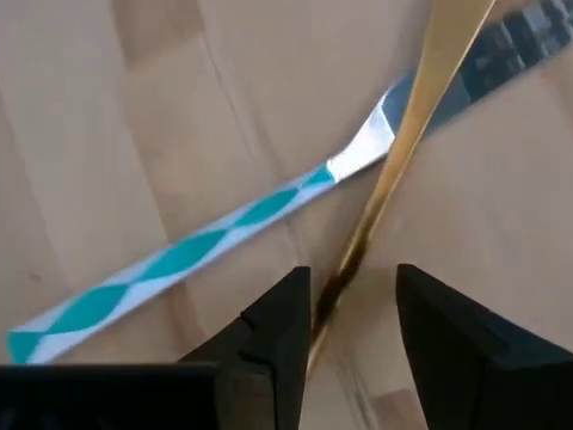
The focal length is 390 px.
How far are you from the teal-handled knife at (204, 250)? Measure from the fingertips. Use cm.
4.5 cm
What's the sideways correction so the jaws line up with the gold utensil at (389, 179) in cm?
0.9 cm right
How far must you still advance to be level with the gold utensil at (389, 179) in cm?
0.9 cm
